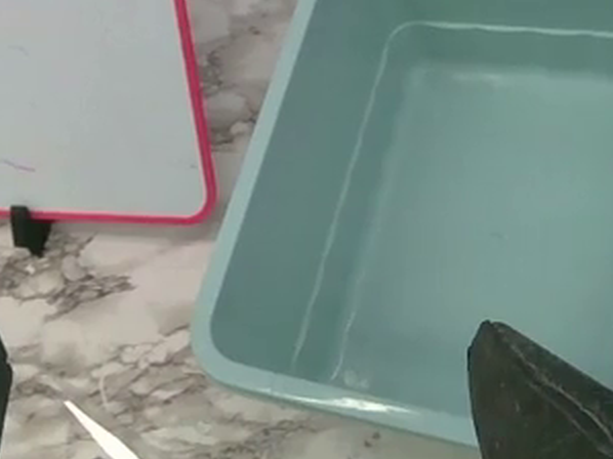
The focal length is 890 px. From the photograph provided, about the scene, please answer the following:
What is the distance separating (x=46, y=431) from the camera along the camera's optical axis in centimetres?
59.8

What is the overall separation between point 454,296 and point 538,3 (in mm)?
182

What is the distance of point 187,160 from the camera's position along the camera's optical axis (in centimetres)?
57.0

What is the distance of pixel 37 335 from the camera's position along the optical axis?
2.068ft

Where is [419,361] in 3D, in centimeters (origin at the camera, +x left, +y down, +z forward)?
(-6.7, 7.9, 53.6)

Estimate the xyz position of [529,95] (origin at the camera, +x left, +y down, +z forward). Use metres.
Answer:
(-0.144, -0.087, 0.583)

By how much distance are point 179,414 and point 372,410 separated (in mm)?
221

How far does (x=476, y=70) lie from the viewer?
1.963ft

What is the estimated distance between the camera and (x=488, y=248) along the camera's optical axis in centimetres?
55.1

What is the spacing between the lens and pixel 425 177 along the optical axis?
58.3 cm

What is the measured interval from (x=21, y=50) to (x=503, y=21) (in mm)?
312

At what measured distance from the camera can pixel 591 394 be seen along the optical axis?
4.26 inches

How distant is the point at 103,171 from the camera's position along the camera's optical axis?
1.960 feet

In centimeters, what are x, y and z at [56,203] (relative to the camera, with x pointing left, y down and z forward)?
(17.8, -1.8, 62.5)

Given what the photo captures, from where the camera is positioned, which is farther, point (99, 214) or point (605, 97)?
point (99, 214)

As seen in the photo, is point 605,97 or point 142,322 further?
point 142,322

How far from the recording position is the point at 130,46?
1.803ft

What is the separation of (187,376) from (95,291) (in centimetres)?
10.1

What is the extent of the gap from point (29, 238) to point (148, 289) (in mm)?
100

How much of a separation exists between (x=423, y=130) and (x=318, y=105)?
0.113 metres
